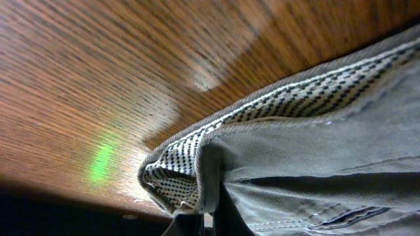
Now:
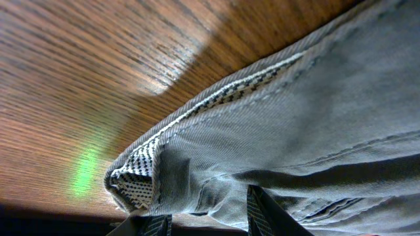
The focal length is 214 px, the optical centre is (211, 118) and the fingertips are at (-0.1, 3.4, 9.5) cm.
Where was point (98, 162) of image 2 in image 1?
[132, 154]
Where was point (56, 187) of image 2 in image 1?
[84, 175]
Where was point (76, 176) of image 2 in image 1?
[106, 165]
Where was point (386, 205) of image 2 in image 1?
[406, 221]
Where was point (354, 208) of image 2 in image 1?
[374, 221]
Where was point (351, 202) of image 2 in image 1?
[371, 214]
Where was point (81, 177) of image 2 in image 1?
[110, 167]
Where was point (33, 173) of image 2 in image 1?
[68, 158]
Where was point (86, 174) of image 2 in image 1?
[117, 164]
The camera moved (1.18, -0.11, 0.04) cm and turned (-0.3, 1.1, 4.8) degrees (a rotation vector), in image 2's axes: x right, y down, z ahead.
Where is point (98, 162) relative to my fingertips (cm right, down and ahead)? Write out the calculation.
Same point in image 1: (132, 154)
Lens distortion: small
Without the rotation = (132, 154) rotated by (0.3, -1.1, -4.8) degrees = (131, 160)
Shift in x = 131 - 98 = 33 px
Pixels from centre = 131 - 211 = -80 px
Depth = (focal length * move right - pixels from centre * move ahead) / shift = (214 * 1.18 - (-80) * 0.04) / 33 = (252.52 - (-3.2)) / 33 = 255.72 / 33 = 7.7 cm
Right of the camera = (x - centre x) * depth / focal length = (98 - 211) * 7.7 / 214 = -4.1 cm
Down from the camera = (y - centre y) * depth / focal length = (162 - 118) * 7.7 / 214 = 1.6 cm
Offset = (right, down, depth) - fingertips = (-4.1, 1.6, 7.7) - (-0.1, 3.4, 9.5) = (-4.0, -1.8, -1.8) cm
Between the fingers? no
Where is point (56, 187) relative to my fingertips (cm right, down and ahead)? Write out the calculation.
Same point in image 1: (84, 175)
Lens distortion: small
Without the rotation = (84, 175) rotated by (0.3, -1.1, -4.8) degrees = (84, 185)
Shift in x = 84 - 56 = 28 px
Pixels from centre = 84 - 211 = -127 px
Depth = (focal length * move right - pixels from centre * move ahead) / shift = (214 * 1.18 - (-127) * 0.04) / 28 = (252.52 - (-5.08)) / 28 = 257.6 / 28 = 9.2 cm
Right of the camera = (x - centre x) * depth / focal length = (56 - 211) * 9.2 / 214 = -6.7 cm
Down from the camera = (y - centre y) * depth / focal length = (187 - 118) * 9.2 / 214 = 3.0 cm
Offset = (right, down, depth) - fingertips = (-6.7, 3.0, 9.2) - (-0.1, 3.4, 9.5) = (-6.6, -0.4, -0.3) cm
Between the fingers? no
